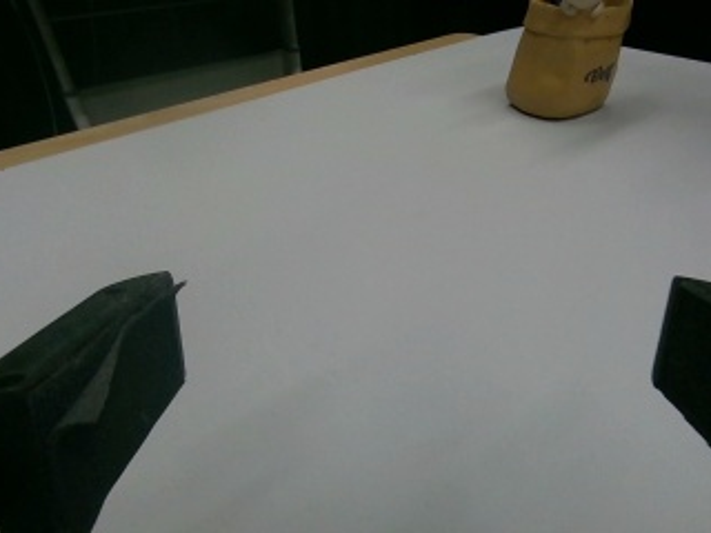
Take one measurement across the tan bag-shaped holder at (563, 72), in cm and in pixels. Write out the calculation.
True size ≈ 7.6 cm
Opposite edges: (520, 41), (617, 67)
Size in pixels = √((617 - 520)² + (67 - 41)²) = 100 px
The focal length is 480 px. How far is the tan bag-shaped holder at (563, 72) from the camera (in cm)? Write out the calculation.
Depth = focal length × true size / size in pixels = 480 × 7.6 / 100 = 36.5 cm
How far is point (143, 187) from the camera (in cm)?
31.3
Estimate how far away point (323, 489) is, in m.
0.151
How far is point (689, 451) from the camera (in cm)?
15.8
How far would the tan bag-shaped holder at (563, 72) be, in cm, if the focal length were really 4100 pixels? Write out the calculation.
Depth = focal length × true size / size in pixels = 4100 × 7.6 / 100 = 311.6 cm
